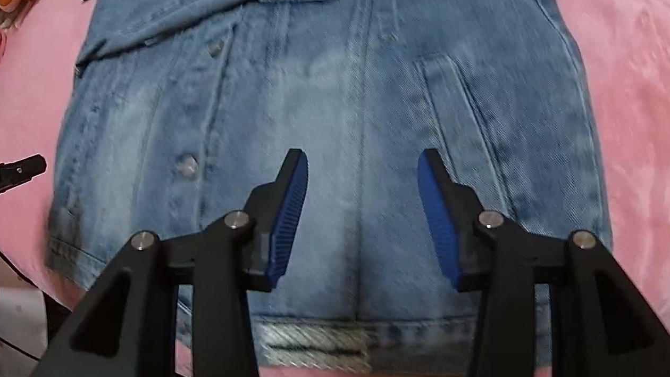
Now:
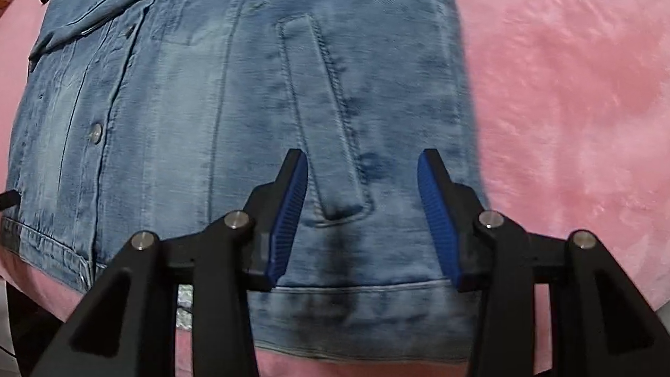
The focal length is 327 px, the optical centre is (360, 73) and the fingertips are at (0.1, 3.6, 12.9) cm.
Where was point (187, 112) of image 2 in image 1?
[317, 153]
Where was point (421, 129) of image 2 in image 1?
[571, 178]
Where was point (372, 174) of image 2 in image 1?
[522, 214]
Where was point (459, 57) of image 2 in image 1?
[591, 110]
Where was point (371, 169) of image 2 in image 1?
[521, 210]
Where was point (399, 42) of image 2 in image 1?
[548, 97]
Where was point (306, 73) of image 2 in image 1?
[455, 119]
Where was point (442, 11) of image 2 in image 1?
[576, 66]
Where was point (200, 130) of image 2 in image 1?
[338, 174]
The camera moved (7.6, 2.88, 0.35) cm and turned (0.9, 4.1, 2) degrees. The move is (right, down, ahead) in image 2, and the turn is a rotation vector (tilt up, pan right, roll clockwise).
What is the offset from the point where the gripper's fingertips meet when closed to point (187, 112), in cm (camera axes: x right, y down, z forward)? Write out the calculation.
In image 1: (317, 153)
Lens distortion: too large to triangulate
Estimated depth ≈ 19.3 cm
Right of the camera ≈ -11.4 cm
Down from the camera ≈ 2.6 cm
Offset = (right, down, depth) - fingertips = (-11.4, 2.6, 19.3) - (0.1, 3.6, 12.9) = (-11.5, -1.0, 6.4) cm
Would closing now pinch that exact spot? no
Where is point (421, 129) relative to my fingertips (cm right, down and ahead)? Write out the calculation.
In image 1: (571, 178)
Lens distortion: too large to triangulate
Estimated depth ≈ 15.2 cm
Right of the camera = (x - centre x) · depth / focal length = (421 - 360) · 15.2 / 327 = 2.8 cm
Down from the camera = (y - centre y) · depth / focal length = (129 - 73) · 15.2 / 327 = 2.6 cm
Offset = (right, down, depth) - fingertips = (2.8, 2.6, 15.2) - (0.1, 3.6, 12.9) = (2.7, -1.0, 2.3) cm
Would closing now pinch that exact spot? no
